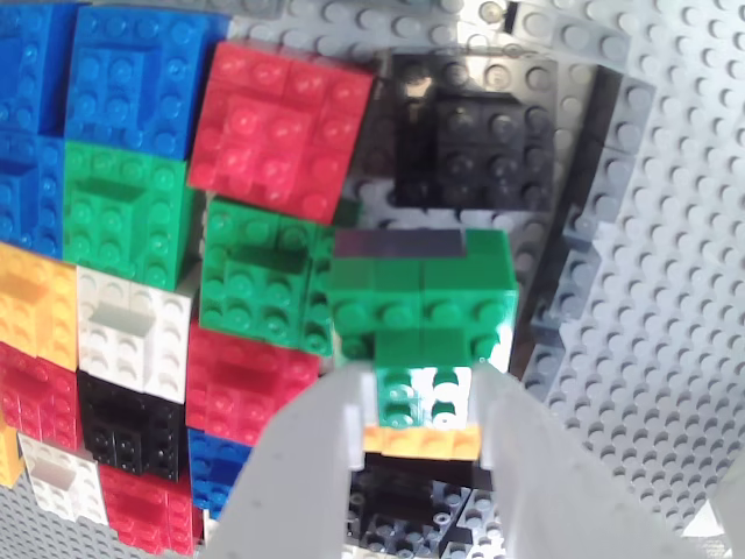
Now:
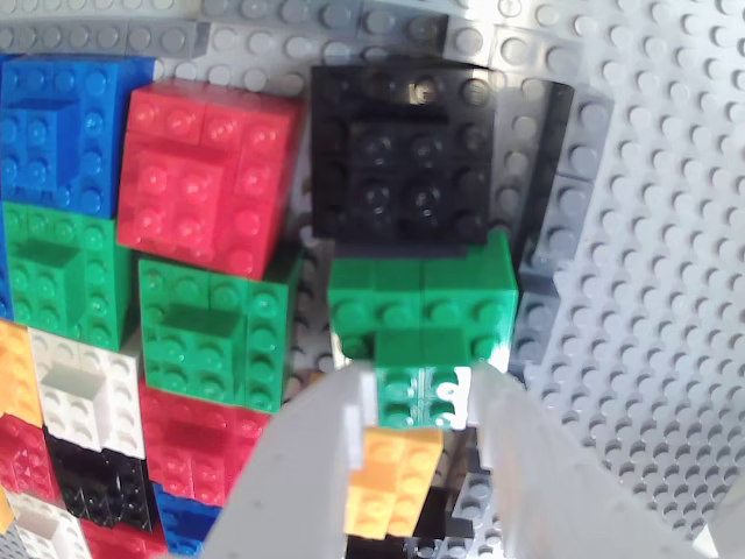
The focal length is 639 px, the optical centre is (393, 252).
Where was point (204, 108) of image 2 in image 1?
[289, 64]
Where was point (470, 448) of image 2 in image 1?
hidden
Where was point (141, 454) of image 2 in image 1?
[180, 399]
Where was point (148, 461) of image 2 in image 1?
[187, 406]
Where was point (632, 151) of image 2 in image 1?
[663, 137]
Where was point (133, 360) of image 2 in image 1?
[188, 300]
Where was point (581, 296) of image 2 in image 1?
[612, 264]
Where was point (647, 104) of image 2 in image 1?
[678, 95]
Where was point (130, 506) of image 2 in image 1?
[161, 453]
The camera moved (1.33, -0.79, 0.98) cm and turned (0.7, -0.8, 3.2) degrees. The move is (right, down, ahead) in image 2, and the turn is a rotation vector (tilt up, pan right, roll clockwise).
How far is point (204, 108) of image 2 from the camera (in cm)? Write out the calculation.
Match in image 1: (289, 64)
Lens distortion: too large to triangulate
Depth: about 10.2 cm
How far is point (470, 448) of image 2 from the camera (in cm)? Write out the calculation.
Match in image 1: hidden, so can't triangulate
Depth: about 13.7 cm
